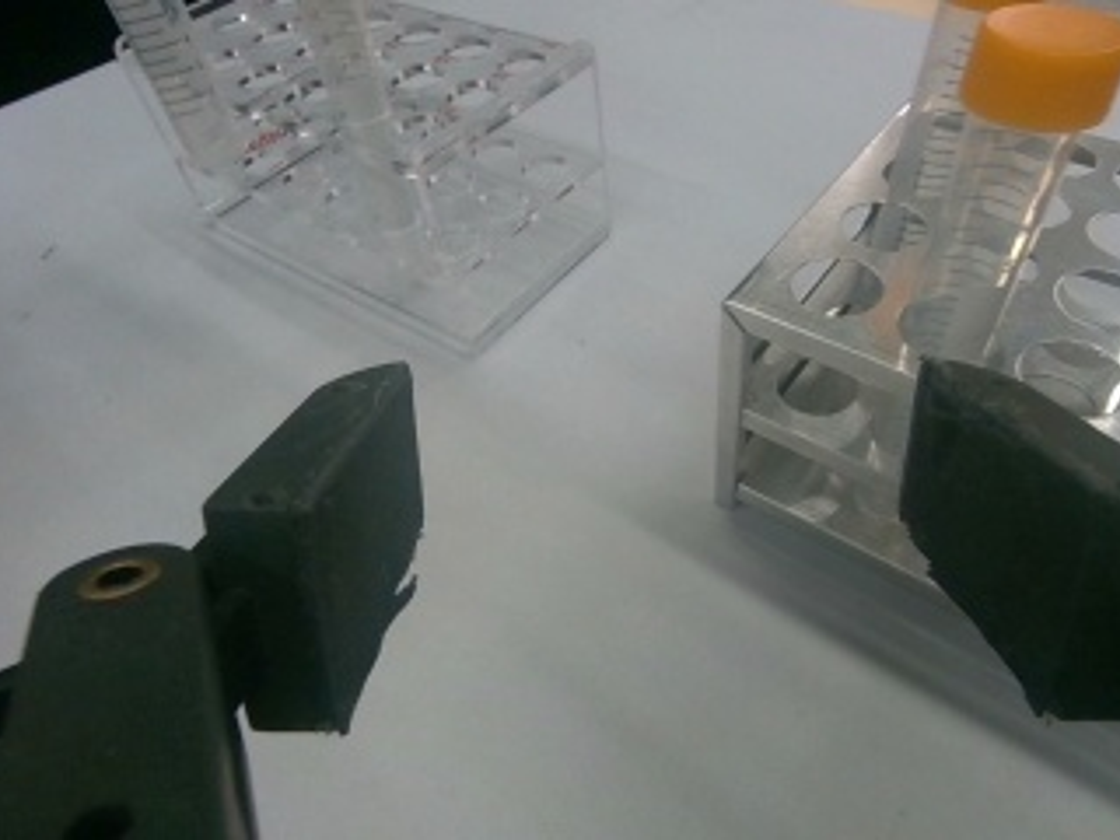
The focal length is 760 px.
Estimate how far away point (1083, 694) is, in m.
0.075
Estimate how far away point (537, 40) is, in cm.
24.9
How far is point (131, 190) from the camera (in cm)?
34.1
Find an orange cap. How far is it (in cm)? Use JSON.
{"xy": [1048, 61], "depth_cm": 10.4}
